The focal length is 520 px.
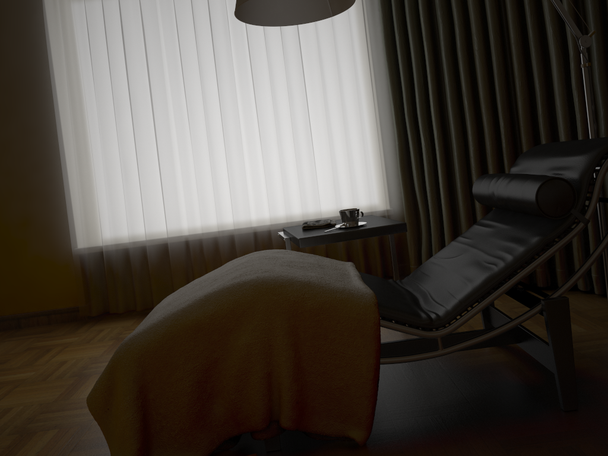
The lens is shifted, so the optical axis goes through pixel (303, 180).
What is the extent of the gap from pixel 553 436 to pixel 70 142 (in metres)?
3.04

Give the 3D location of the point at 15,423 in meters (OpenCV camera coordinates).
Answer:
(-1.09, 0.91, 1.97)

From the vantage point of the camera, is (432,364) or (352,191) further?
(352,191)

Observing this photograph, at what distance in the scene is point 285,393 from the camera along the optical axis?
150cm

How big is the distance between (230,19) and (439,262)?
2156mm

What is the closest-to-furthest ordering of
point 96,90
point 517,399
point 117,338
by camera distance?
point 517,399 < point 117,338 < point 96,90

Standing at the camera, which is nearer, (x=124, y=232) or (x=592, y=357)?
(x=592, y=357)

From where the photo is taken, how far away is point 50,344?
2.98m

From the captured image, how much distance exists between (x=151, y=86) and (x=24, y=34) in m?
0.92

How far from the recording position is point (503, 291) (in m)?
1.58

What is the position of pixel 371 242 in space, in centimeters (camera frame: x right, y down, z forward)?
(44, 40, 343)

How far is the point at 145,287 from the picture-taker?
339cm

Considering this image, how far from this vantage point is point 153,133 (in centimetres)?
338

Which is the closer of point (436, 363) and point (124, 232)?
point (436, 363)

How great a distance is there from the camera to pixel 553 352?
1568 millimetres

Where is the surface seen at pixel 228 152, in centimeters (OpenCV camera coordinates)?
(-48, -18, 335)

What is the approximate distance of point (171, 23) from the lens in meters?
3.34

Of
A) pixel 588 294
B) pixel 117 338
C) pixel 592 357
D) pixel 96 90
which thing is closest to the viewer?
pixel 592 357

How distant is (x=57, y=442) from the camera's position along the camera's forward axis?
1.78 m

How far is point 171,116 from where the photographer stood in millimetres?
3390

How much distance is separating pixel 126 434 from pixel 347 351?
2.21 feet

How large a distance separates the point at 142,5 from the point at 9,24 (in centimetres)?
90

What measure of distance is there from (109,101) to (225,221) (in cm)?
107
